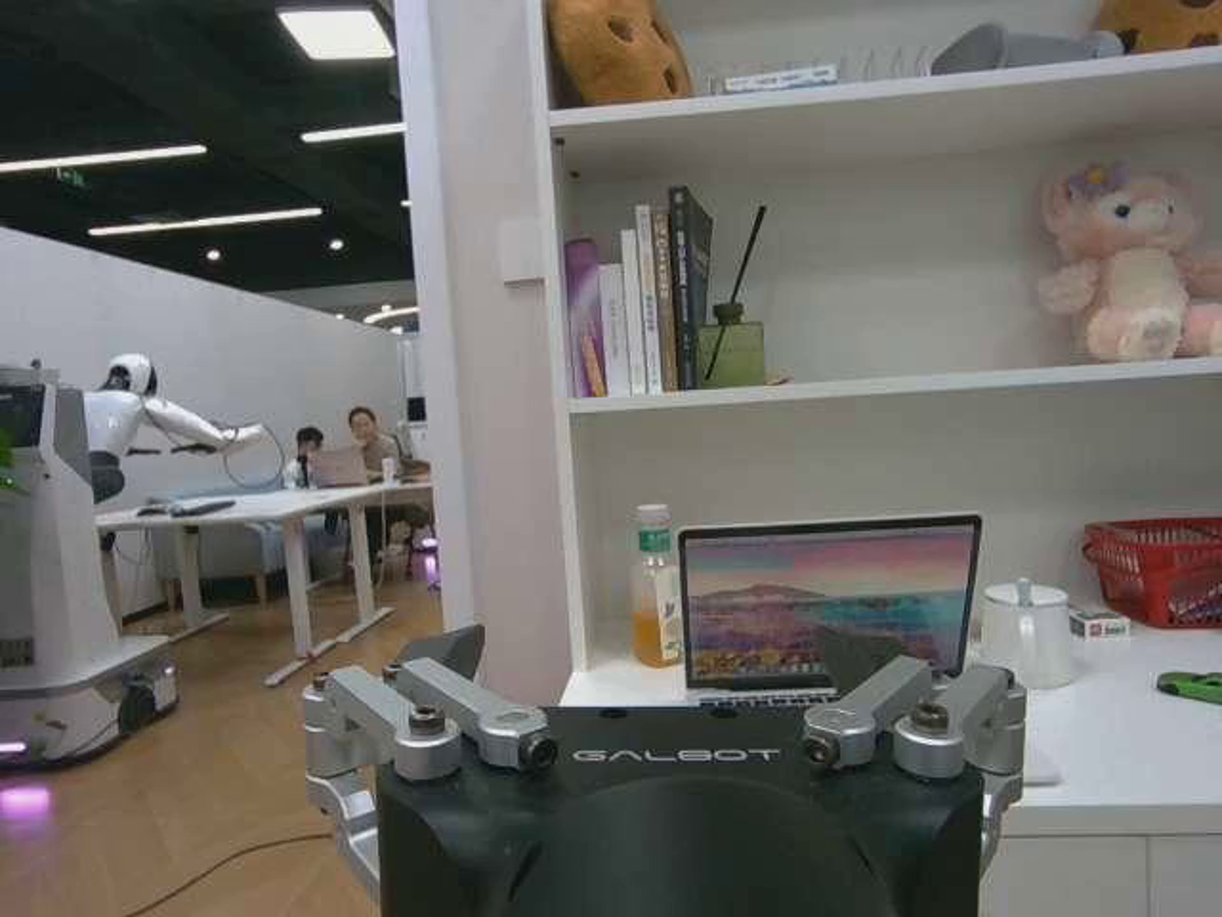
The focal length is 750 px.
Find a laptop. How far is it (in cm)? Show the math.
Pixel: (825, 602)
Endpoints: (685, 613), (973, 598)
Apparent size = √((973 - 685)² + (613 - 598)²) = 288 px
True size ≈ 29.7 cm
Distance from the camera = focal length · true size / apparent size = 750 · 29.7 / 288 = 77.3 cm
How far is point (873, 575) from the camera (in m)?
0.76
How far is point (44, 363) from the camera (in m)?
3.85
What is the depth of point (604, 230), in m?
1.13
